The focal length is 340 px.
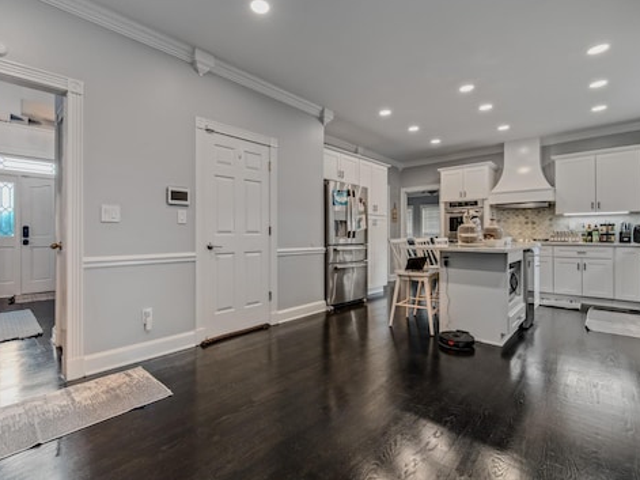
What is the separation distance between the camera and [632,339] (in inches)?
140

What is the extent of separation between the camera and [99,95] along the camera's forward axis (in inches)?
101

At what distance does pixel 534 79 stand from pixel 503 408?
3.52m

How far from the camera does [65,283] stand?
2465 mm

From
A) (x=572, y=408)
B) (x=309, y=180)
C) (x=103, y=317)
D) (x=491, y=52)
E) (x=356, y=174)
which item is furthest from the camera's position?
(x=356, y=174)

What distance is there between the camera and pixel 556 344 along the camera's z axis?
3361mm

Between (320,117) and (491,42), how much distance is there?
220cm

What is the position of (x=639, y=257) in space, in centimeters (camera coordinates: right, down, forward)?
(436, 24, 484)

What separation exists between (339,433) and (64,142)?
9.09ft

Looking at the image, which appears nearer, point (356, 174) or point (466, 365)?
point (466, 365)

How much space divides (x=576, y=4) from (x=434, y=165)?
5010mm

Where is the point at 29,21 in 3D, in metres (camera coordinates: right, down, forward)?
(-2.00, -1.50, 2.24)

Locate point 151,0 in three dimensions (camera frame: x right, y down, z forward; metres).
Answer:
(-1.25, -1.77, 2.45)

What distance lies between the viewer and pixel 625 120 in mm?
5240

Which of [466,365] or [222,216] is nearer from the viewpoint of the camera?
[466,365]

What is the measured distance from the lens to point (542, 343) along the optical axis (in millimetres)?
3398

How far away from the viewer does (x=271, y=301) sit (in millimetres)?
3966

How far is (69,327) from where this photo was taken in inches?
94.8

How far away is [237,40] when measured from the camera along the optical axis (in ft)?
9.80

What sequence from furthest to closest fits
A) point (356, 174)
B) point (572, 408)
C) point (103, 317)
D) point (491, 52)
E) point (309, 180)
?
point (356, 174) → point (309, 180) → point (491, 52) → point (103, 317) → point (572, 408)

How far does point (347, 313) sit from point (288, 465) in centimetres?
308

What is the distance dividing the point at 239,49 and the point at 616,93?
445 cm

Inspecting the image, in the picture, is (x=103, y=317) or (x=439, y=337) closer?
(x=103, y=317)
